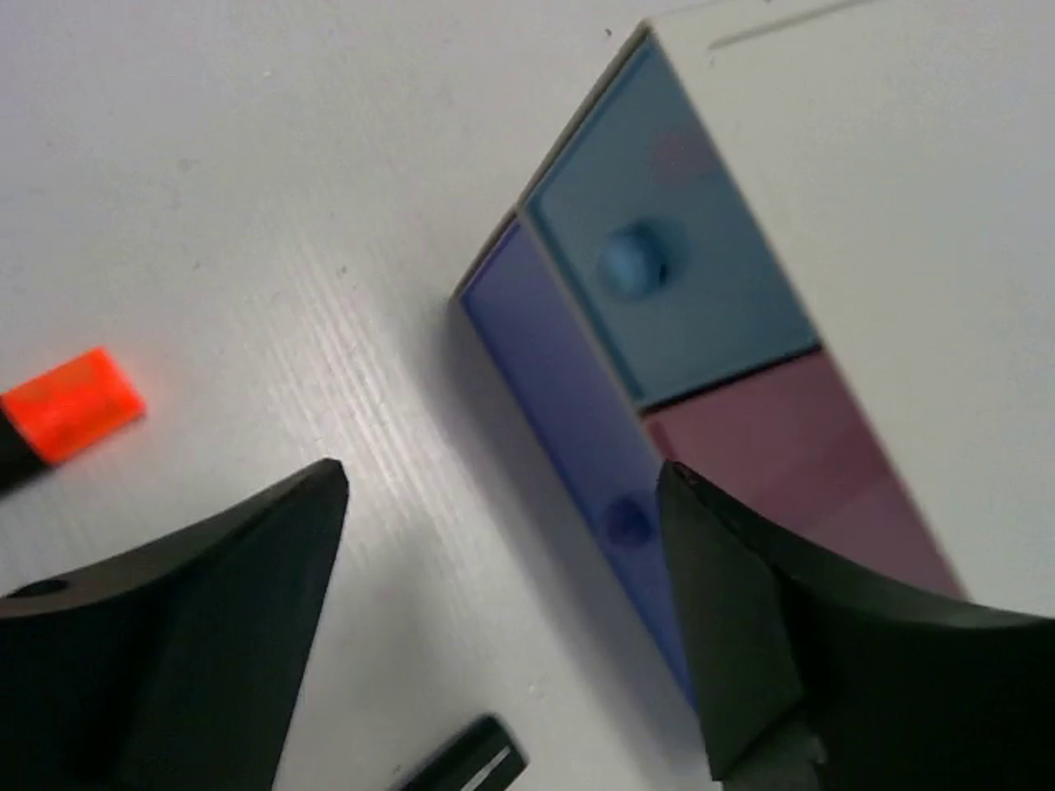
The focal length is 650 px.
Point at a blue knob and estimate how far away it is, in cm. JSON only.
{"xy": [635, 271], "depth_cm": 16.5}
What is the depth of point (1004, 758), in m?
0.048
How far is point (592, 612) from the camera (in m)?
0.268
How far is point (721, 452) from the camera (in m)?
0.176
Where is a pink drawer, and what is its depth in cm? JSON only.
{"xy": [782, 437], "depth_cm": 15.3}
